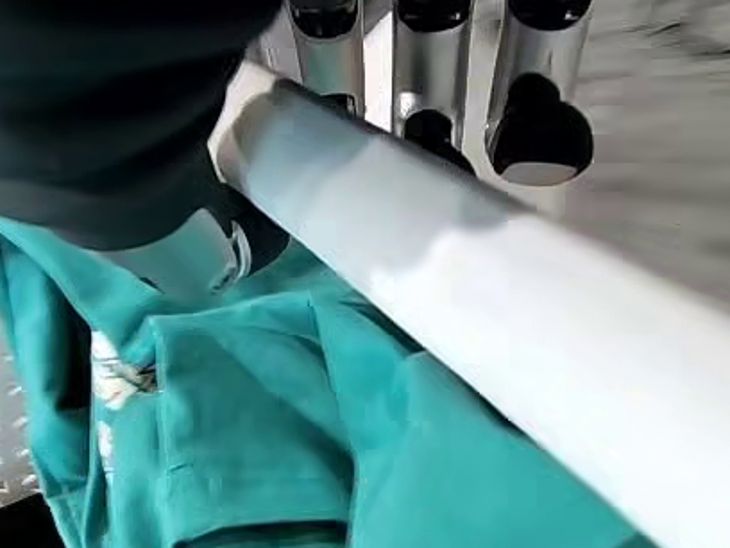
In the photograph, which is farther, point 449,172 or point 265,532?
point 265,532

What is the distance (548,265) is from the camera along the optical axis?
75 millimetres

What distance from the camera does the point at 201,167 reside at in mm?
83

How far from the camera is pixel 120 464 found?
15.1cm

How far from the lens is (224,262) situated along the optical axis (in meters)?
0.104

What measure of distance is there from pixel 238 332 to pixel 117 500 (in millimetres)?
53

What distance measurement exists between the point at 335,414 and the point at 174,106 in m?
0.087

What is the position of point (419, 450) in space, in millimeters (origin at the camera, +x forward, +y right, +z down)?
(104, 10, 32)

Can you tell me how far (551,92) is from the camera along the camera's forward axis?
0.127m

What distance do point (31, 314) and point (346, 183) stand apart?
15.0 cm

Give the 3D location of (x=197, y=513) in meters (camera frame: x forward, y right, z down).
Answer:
(0.128, -0.038, 0.054)

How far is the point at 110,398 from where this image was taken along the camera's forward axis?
16.9cm

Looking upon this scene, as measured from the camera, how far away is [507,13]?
114mm

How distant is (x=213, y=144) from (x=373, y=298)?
5.4cm

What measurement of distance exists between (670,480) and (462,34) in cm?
9.4

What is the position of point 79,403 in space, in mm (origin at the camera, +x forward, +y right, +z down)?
(193, -97, 44)

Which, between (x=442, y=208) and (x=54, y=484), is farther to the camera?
(x=54, y=484)

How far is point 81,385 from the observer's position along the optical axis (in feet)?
0.635

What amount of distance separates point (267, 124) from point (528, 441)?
3.01 inches

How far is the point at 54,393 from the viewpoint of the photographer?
189 millimetres

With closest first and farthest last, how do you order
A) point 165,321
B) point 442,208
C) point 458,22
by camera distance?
point 442,208
point 458,22
point 165,321

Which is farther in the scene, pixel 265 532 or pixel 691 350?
pixel 265 532

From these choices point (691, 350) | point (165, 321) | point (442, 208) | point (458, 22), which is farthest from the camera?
point (165, 321)
